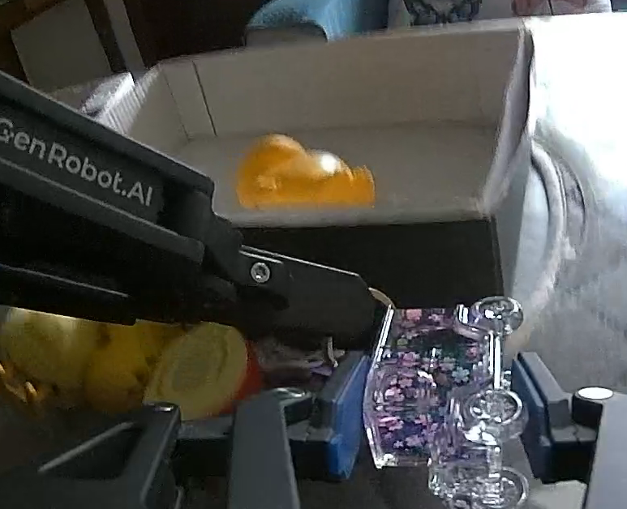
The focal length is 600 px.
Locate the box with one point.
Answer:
(504, 114)

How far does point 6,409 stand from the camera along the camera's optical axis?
0.293 meters

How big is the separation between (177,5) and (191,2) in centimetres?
9.9

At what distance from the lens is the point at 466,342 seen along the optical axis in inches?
5.38

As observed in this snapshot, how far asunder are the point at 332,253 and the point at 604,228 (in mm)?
140

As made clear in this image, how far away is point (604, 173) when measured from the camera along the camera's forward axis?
0.311 m

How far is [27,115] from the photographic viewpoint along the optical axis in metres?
0.094

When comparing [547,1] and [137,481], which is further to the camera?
[547,1]

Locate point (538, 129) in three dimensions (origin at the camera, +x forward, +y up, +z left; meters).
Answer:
(0.368, 0.082, -0.145)

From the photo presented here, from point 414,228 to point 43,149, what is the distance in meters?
0.147

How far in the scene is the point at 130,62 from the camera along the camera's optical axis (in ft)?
8.439

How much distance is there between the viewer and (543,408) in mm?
98

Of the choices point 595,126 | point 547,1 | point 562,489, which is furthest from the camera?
point 547,1

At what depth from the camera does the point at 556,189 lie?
0.311 meters

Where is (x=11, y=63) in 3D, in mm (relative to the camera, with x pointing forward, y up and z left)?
(2691, 917, 1580)

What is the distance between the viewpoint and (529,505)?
0.170 metres

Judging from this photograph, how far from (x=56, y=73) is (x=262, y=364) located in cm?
293.8

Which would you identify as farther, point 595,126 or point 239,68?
point 239,68
